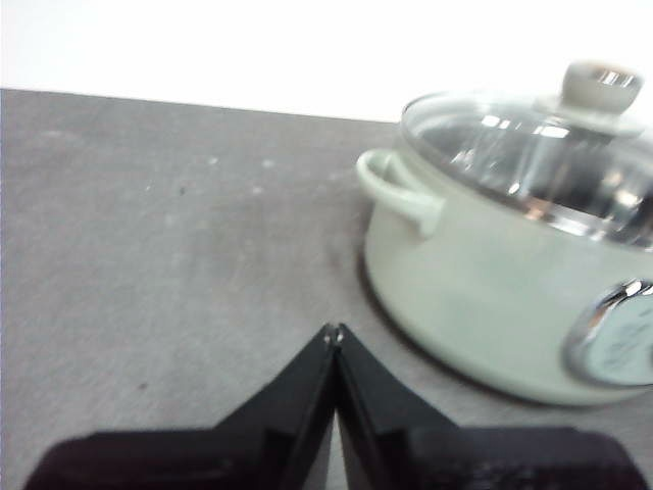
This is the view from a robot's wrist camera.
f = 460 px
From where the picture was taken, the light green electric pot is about 0.25 m away.
